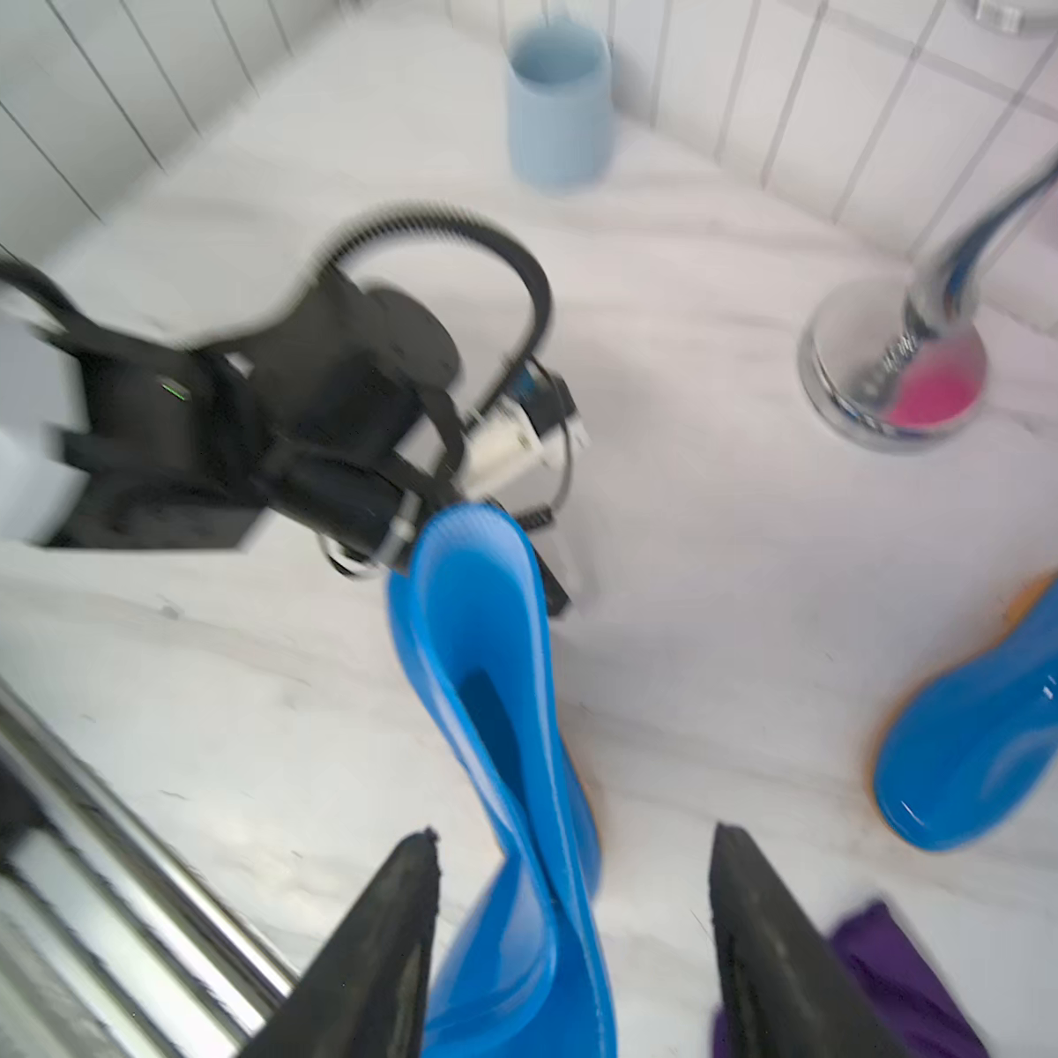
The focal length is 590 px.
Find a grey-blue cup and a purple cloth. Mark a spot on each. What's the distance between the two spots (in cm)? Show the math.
Grey-blue cup: at (561, 56), depth: about 54.7 cm
Purple cloth: at (913, 1004), depth: about 34.3 cm
Gap in the image plane: about 69.6 cm
Depth gap = 54.7 - 34.3 = 20.4 cm
Straight-line distance = sqrt(gap in the image plane^2 + depth gap^2) = sqrt(69.6^2 + 20.4^2) = 72.5 cm
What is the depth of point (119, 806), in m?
0.39
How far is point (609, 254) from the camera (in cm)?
55.8
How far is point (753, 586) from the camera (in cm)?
44.9
